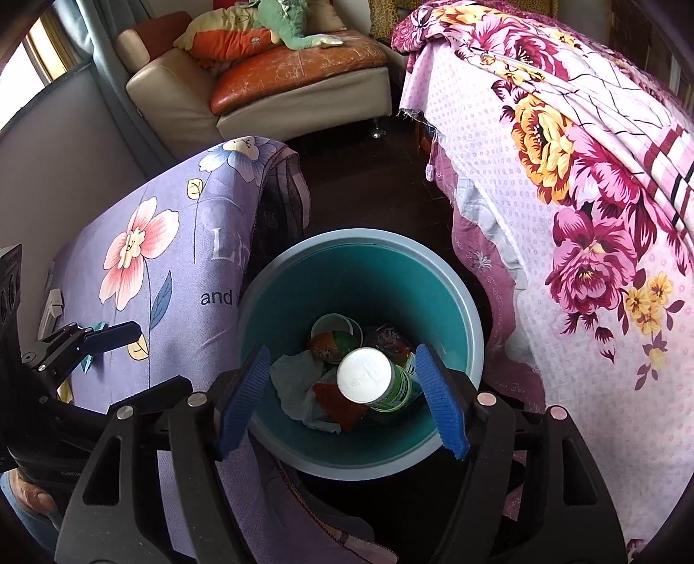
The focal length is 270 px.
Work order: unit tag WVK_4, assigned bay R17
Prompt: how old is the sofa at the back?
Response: Can't tell the sofa's age from a photo.

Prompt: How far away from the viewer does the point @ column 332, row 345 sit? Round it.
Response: 0.35 metres.

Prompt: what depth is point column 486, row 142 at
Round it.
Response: 0.28 metres.

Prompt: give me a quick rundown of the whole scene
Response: A gripper with blue pads is held over a teal bin with some trash in it, including a green and white container. A purple flowered cloth is on the left and a pink floral cover is on the right. Behind them is a cream and orange sofa with a green plush toy on it.

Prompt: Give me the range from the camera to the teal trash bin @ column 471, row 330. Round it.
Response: 0.21 metres.

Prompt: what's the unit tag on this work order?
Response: WVK_4

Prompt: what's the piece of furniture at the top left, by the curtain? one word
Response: Sofa

